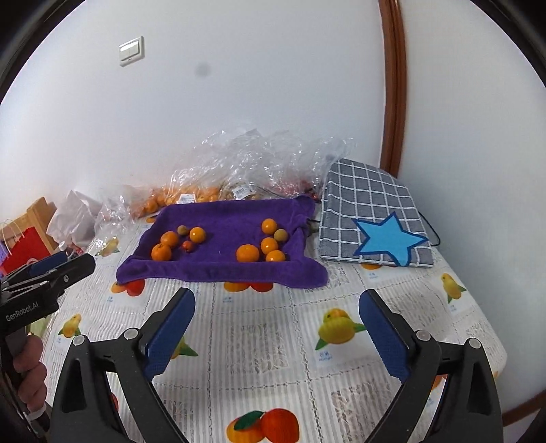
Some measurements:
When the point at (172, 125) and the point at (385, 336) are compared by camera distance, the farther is the point at (172, 125).
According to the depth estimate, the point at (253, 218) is 481 millimetres from the camera.
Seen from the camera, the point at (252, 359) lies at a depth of 232 millimetres.
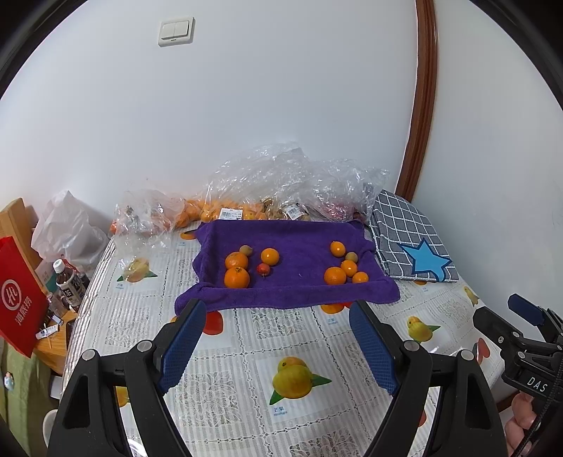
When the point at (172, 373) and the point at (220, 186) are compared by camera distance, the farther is the point at (220, 186).
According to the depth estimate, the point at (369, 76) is 472 millimetres from the camera.
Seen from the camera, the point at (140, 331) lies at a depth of 262 millimetres.
